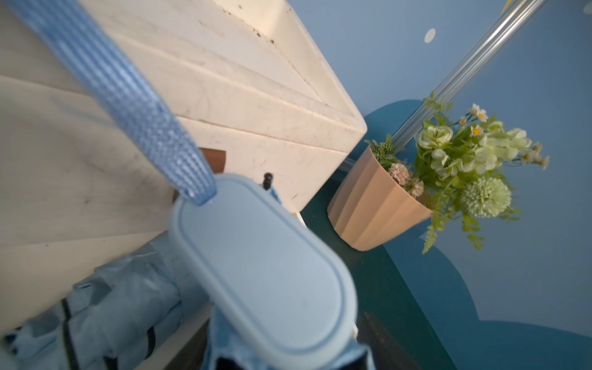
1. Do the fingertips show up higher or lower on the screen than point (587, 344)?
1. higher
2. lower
1. higher
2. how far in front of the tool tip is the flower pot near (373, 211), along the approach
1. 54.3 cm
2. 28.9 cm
2. 28.9 cm
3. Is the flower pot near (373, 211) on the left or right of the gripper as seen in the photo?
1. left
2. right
2. right
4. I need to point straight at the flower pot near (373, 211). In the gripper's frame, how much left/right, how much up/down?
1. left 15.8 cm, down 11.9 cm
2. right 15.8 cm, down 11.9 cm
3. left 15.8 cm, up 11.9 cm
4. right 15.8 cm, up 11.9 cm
2. right 15.8 cm, down 11.9 cm
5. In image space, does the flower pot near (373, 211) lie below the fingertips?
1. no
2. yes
1. no
